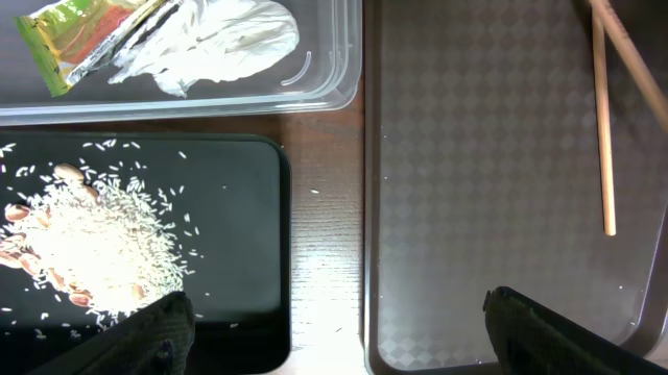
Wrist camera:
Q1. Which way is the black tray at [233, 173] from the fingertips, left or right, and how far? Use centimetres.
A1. Approximately 7.9 centimetres to the left.

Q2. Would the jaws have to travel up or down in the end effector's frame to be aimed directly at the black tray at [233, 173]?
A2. It's down.

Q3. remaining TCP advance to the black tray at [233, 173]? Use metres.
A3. Close to 0.168 metres.

